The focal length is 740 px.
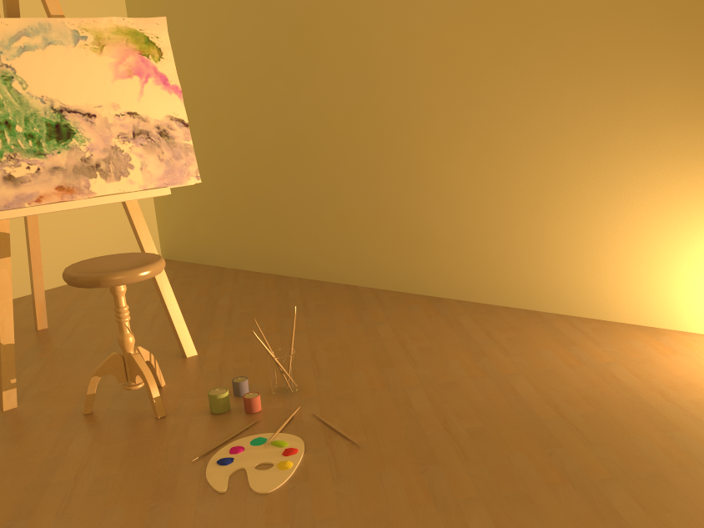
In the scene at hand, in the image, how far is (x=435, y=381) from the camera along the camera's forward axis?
2797 millimetres

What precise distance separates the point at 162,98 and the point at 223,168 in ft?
4.89

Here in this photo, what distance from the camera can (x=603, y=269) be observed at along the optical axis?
3.27 meters

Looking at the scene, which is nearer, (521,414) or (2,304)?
(521,414)

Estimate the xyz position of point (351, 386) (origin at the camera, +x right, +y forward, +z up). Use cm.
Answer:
(0, 282, -47)

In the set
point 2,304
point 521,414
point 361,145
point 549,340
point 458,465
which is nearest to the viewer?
point 458,465

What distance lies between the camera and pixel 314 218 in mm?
4299

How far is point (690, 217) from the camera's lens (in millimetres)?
2989

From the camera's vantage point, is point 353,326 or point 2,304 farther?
point 353,326

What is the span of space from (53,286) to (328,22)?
2.37 meters

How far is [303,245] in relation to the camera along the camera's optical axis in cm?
440

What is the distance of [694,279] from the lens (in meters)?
3.03

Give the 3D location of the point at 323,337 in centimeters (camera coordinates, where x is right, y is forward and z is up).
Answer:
(-13, 339, -34)

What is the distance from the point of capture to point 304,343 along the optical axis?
3.33 metres

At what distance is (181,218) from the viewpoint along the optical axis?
199 inches

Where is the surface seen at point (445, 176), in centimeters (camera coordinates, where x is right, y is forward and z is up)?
(47, 368, 44)

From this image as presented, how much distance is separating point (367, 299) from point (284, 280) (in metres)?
0.71

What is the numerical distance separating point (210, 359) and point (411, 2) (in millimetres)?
1932

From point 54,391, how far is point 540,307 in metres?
2.18

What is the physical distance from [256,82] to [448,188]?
1397mm

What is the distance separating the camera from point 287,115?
4245mm

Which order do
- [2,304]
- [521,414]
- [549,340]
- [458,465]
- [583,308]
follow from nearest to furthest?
[458,465] < [521,414] < [2,304] < [549,340] < [583,308]
